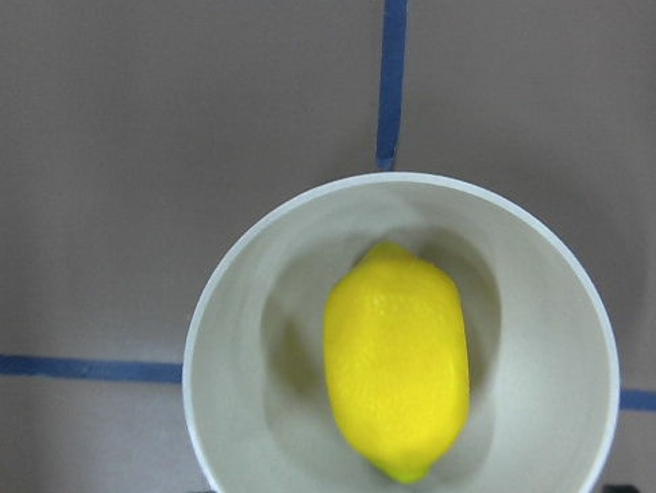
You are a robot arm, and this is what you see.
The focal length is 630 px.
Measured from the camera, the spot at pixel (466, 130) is 27.2 centimetres away.
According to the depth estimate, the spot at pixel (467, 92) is 27.1 centimetres from the camera.
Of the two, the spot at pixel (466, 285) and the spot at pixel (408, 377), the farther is the spot at pixel (466, 285).
